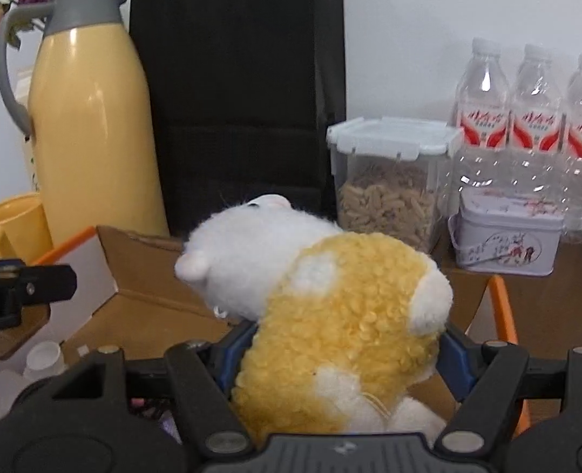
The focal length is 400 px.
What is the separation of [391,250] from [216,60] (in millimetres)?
363

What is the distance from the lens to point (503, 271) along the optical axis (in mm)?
357

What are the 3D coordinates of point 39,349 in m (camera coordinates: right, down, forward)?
(-0.191, 0.083, 0.248)

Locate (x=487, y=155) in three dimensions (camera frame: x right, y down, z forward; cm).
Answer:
(21.2, -8.9, 39.4)

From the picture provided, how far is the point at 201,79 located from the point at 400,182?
0.247 metres

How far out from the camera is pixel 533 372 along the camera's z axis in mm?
78

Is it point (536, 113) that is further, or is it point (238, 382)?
point (536, 113)

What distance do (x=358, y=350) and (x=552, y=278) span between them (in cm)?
33.8

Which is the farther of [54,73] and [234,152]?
[234,152]

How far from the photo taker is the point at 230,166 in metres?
0.444

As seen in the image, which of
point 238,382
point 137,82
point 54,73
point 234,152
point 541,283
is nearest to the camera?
point 238,382

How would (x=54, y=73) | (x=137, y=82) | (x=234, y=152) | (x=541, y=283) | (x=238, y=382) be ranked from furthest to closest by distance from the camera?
(x=234, y=152) > (x=137, y=82) > (x=541, y=283) > (x=54, y=73) > (x=238, y=382)

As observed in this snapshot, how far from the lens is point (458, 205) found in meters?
0.396

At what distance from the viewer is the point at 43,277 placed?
0.467 ft

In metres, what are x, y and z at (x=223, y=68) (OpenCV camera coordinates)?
(-0.076, -0.179, 0.403)

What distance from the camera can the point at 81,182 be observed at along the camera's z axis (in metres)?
0.351

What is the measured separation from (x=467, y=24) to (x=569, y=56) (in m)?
0.132

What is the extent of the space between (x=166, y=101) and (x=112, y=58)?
119mm

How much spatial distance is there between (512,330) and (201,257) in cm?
15.2

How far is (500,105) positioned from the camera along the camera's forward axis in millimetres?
377

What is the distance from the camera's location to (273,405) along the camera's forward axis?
0.308 feet

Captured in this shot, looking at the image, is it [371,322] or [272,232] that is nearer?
[371,322]

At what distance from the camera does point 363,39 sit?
1.447ft
